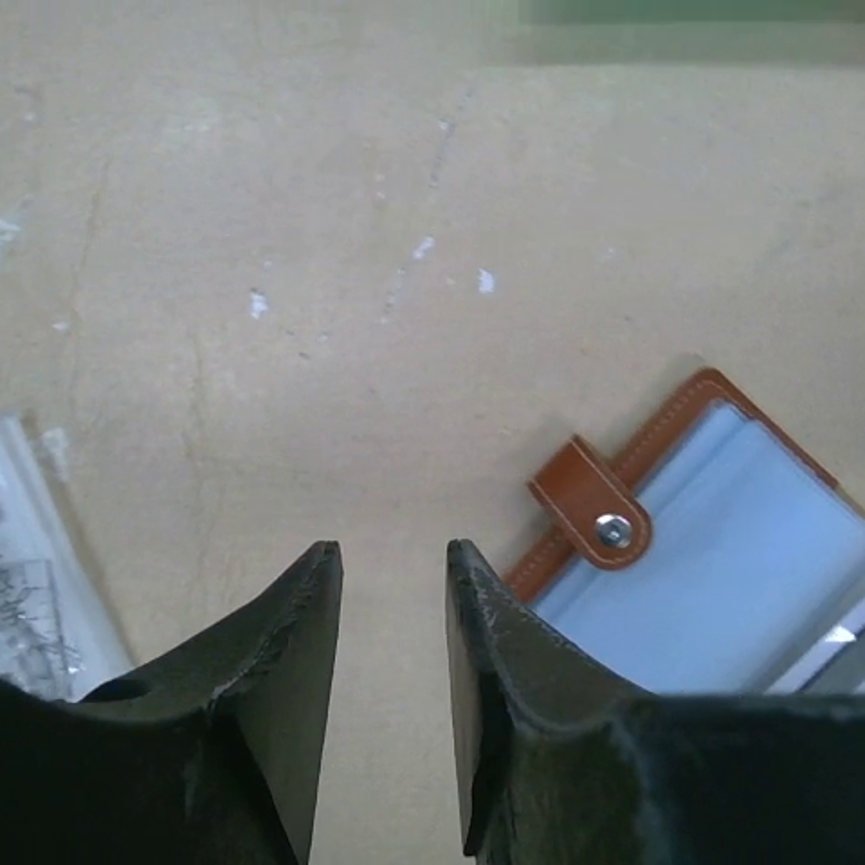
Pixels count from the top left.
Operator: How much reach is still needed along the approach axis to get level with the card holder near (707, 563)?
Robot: Approx. 0.033 m.
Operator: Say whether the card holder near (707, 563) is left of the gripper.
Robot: No
